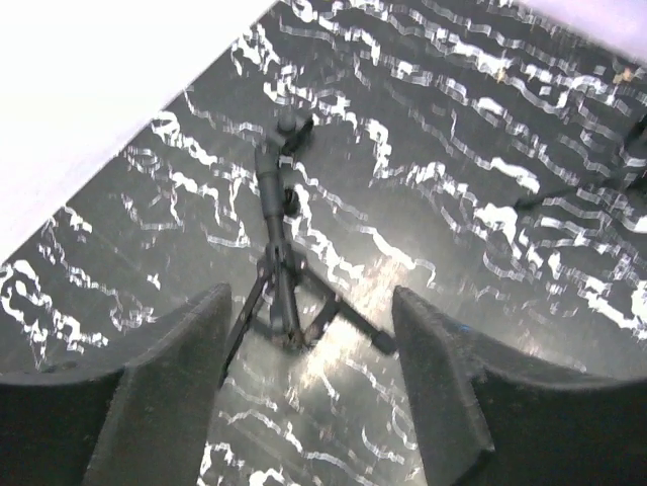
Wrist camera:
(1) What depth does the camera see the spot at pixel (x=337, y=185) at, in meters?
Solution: 0.396 meters
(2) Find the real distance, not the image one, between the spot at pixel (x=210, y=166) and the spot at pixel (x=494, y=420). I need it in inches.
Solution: 15.1 inches
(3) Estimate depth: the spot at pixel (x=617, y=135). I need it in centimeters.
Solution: 40.6 centimeters
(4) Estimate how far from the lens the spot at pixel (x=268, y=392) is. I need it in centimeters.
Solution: 33.4 centimeters
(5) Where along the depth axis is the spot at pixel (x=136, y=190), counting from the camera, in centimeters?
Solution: 39.9 centimeters
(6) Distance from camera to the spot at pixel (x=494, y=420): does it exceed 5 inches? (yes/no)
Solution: No
